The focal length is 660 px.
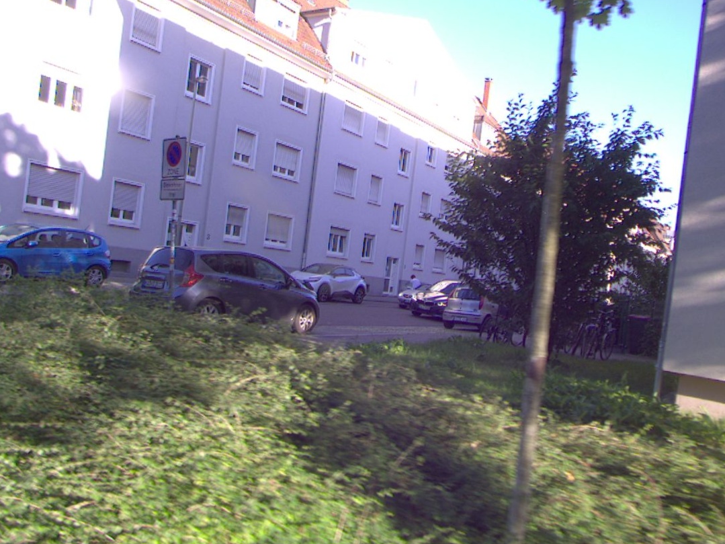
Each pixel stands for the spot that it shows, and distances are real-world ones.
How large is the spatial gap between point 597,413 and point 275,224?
2470cm

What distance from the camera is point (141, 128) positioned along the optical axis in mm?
24503

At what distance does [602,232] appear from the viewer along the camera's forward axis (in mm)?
11310

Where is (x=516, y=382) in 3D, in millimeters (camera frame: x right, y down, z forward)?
(2102, 1445, 8864)

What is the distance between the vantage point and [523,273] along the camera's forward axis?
1081 centimetres

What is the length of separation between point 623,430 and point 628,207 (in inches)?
224

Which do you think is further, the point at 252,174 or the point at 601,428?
the point at 252,174

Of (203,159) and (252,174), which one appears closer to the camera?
(203,159)

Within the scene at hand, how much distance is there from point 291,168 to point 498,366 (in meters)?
22.1

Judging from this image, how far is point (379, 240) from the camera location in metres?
36.9

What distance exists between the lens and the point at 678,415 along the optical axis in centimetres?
779

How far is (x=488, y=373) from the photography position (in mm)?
9958

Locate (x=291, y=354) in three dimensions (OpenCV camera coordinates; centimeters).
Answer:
(-49, 55, 464)

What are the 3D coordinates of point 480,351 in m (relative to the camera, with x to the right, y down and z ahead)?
(2.32, 1.49, 12.76)

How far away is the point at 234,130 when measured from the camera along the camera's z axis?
91.4 feet

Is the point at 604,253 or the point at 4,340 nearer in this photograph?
the point at 4,340

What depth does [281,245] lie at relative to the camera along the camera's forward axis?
31116mm

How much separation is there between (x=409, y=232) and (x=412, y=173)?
133 inches

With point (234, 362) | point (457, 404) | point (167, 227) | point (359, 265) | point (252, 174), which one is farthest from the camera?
point (359, 265)

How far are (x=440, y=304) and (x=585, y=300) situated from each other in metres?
13.1

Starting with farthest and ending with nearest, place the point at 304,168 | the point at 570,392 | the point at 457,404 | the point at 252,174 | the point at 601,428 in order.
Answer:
the point at 304,168 > the point at 252,174 > the point at 570,392 > the point at 457,404 > the point at 601,428

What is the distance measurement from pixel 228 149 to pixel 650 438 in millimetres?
23534

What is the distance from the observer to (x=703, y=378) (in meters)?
8.42
